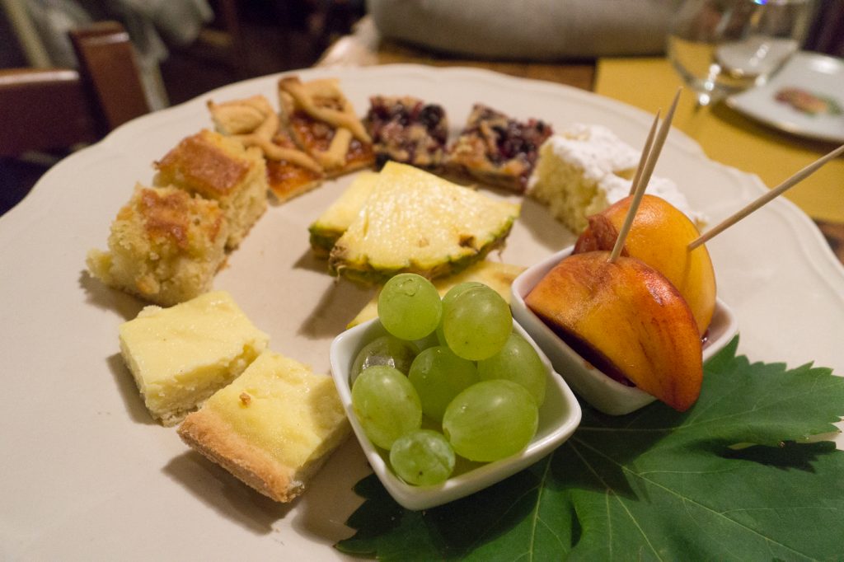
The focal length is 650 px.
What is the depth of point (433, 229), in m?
0.280
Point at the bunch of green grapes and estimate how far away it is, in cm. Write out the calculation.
Location: (447, 380)
Endpoints: (429, 282), (450, 475)
Size in the image = sqrt((450 - 429)^2 + (475 - 282)^2) = 194 px
Actual size: about 5.9 cm
Distance from the camera = focal length * actual size / size in the image = 650 * 5.9 / 194 = 19.8 cm
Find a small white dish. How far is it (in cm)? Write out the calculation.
Location: (473, 479)
Endpoints: (344, 406), (560, 445)
Size in the image = sqrt((560 - 344)^2 + (445 - 406)^2) = 219 px
Actual size: about 6.7 cm
Distance from the camera = focal length * actual size / size in the image = 650 * 6.7 / 219 = 19.9 cm
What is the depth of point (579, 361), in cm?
22.3
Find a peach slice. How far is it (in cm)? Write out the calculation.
Location: (625, 324)
Endpoints: (552, 270), (700, 380)
Size in the image = sqrt((700 - 552)^2 + (380 - 270)^2) = 184 px
Actual size: about 5.9 cm
Distance from the camera = focal length * actual size / size in the image = 650 * 5.9 / 184 = 20.8 cm
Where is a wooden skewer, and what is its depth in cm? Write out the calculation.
Location: (644, 177)
Endpoints: (611, 261), (680, 88)
Size in the image = sqrt((680 - 611)^2 + (261 - 88)^2) = 186 px
Actual size: about 5.9 cm
Distance from the camera = focal length * actual size / size in the image = 650 * 5.9 / 186 = 20.6 cm
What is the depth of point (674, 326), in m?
0.205
